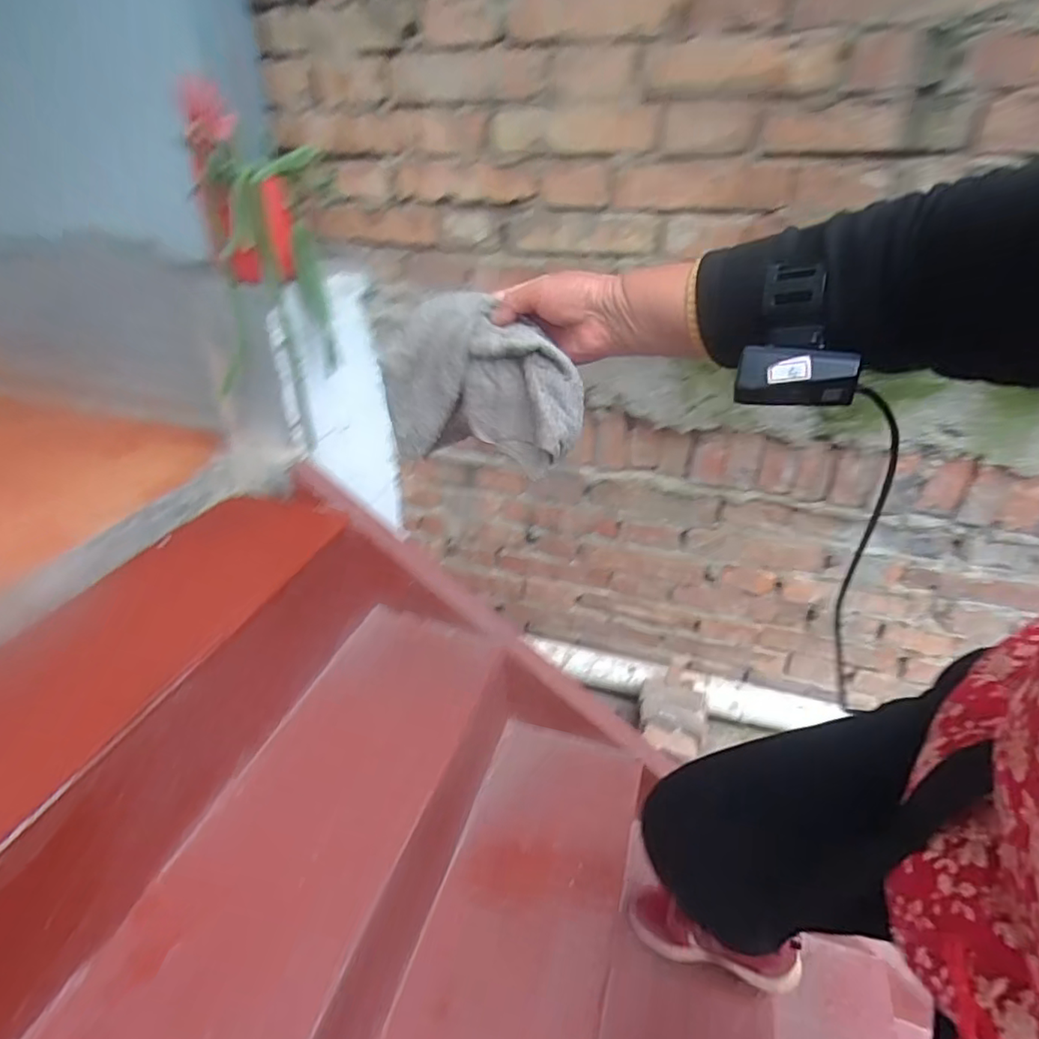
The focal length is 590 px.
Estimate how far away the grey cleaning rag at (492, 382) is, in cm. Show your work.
Edge pixels: (383, 382), (582, 382)
True span ≈ 17.1 cm
Span in pixels = 582 - 383 = 199 px
Depth = focal length · true span / span in pixels = 590 · 17.1 / 199 = 50.7 cm
